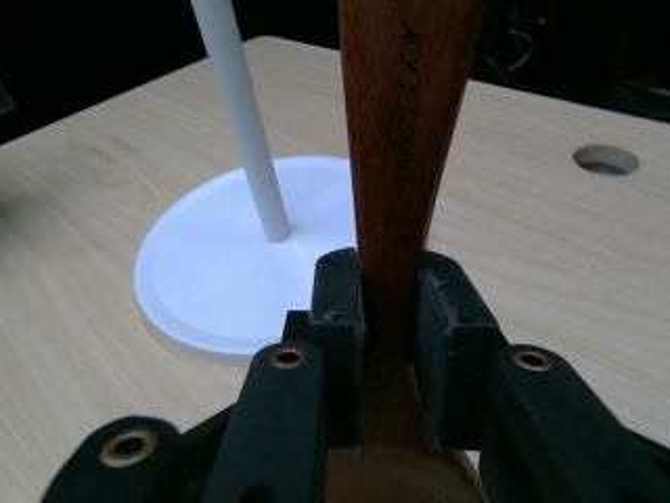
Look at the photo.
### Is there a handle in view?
yes

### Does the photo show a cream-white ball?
no

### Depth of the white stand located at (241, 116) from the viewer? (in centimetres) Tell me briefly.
About 25.8 centimeters from the camera.

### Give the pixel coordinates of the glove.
I can't answer that: there isn't a glove in the photo.

